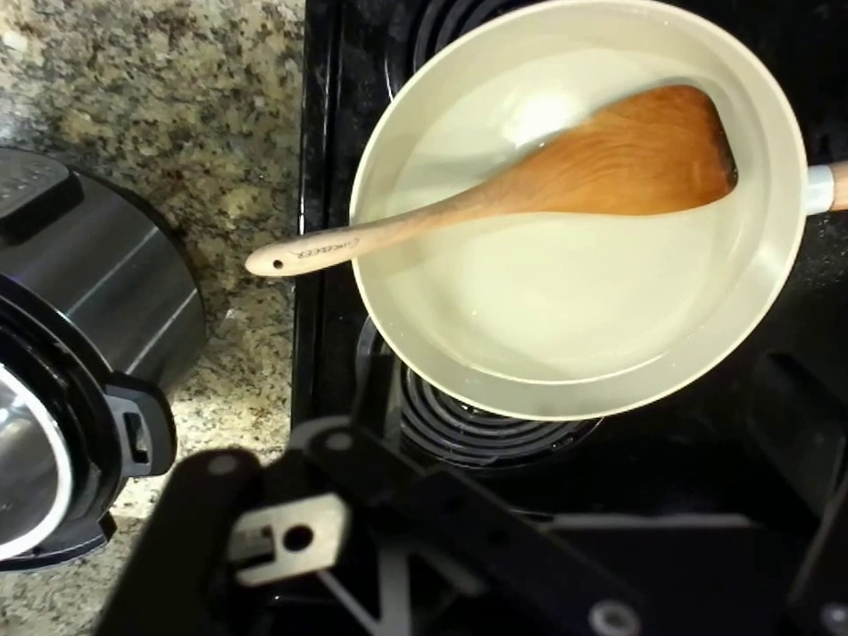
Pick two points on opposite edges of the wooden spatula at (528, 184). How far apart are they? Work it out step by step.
True span ≈ 30.5 cm
Edge pixels: (252, 254), (724, 135)
Span in pixels = √((724 − 252)² + (254 − 135)²) = 487 px
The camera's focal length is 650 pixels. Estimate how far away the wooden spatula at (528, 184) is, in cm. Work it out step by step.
Depth = focal length × true span ÷ span in pixels = 650 × 30.5 ÷ 487 = 40.7 cm
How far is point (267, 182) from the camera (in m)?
0.517
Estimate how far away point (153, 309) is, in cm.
45.5
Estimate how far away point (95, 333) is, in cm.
39.0
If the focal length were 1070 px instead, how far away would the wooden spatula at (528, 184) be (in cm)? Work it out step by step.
Depth = focal length × true span ÷ span in pixels = 1070 × 30.5 ÷ 487 = 67.0 cm
